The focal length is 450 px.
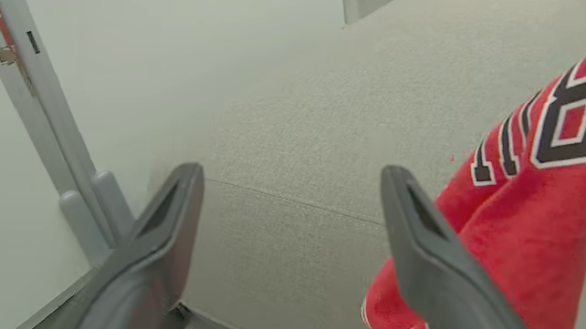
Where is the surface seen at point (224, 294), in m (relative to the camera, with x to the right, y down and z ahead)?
(-0.085, 0.162, 0.556)

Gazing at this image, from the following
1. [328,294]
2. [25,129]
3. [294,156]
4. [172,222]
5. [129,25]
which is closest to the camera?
[172,222]

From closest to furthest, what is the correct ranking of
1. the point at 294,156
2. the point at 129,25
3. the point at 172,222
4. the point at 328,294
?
the point at 172,222, the point at 328,294, the point at 294,156, the point at 129,25

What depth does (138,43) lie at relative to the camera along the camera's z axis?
82.0cm

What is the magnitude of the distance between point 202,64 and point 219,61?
0.053 meters

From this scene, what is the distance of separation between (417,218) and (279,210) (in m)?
0.375

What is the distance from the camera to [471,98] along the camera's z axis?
50.8cm

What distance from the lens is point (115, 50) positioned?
0.784m

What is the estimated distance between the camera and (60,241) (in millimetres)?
752

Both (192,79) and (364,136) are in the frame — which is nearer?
(364,136)

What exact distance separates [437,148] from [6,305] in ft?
2.265

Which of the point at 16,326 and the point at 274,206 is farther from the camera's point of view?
the point at 16,326

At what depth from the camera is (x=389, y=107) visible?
0.522 metres

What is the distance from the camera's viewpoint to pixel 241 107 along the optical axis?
622mm

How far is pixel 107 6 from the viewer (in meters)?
0.757

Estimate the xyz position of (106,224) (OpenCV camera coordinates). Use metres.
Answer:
(-0.341, 0.110, 0.810)

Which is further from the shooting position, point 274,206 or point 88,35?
point 88,35

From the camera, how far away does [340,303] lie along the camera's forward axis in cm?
43.1

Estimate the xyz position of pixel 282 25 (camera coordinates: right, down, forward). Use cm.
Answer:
(-2.5, -36.8, 116.9)

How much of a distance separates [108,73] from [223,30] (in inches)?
12.20

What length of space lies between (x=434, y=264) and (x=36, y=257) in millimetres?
793

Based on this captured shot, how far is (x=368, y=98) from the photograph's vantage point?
552 millimetres

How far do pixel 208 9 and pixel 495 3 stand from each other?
572 mm
